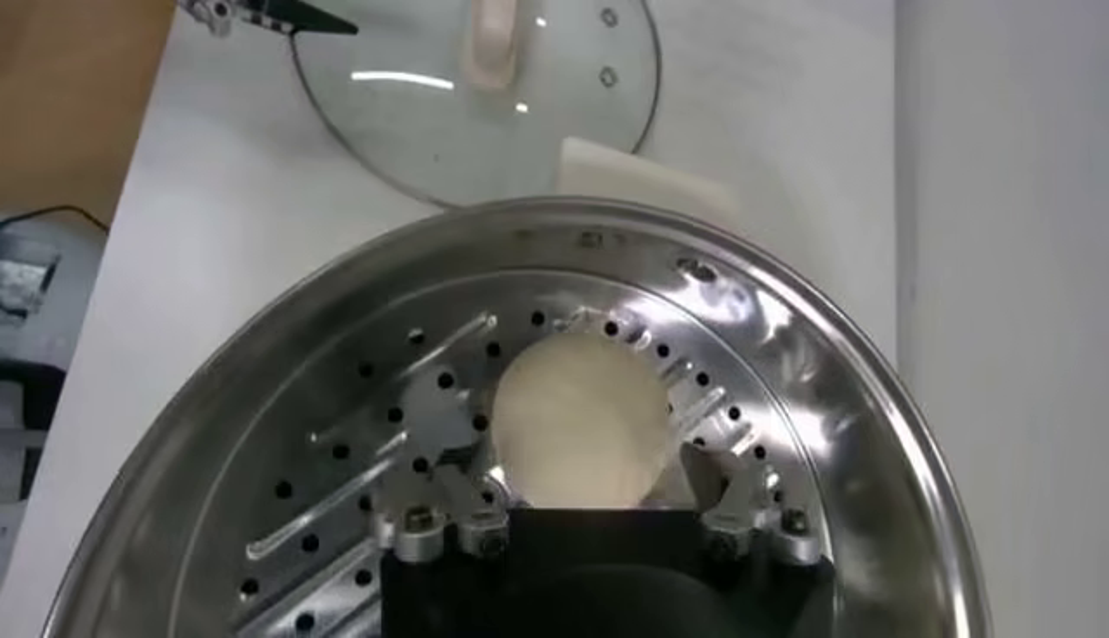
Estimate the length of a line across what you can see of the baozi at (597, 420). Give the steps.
Real size ≈ 7.3 cm
Opposite edges: (489, 420), (671, 420)
Size in the image = 671 - 489 = 182 px
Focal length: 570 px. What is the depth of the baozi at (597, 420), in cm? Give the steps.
Depth = focal length × real size / size in the image = 570 × 7.3 / 182 = 22.9 cm
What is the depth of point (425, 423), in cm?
23.5
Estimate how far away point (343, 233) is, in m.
0.38
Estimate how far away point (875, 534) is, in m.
0.24
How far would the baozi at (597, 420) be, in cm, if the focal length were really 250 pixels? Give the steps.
Depth = focal length × real size / size in the image = 250 × 7.3 / 182 = 10.0 cm
